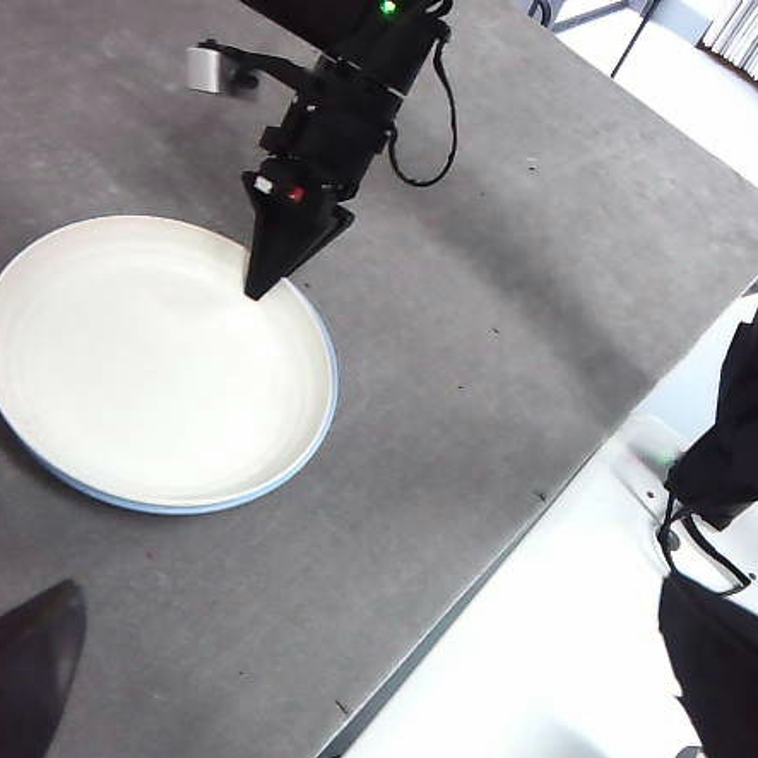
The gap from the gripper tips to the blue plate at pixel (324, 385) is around 43 cm.
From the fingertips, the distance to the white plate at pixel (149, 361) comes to 43 cm.
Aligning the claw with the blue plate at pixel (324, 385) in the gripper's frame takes 4 cm left and 10 cm down.
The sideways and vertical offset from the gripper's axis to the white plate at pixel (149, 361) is 15 cm left and 8 cm down.
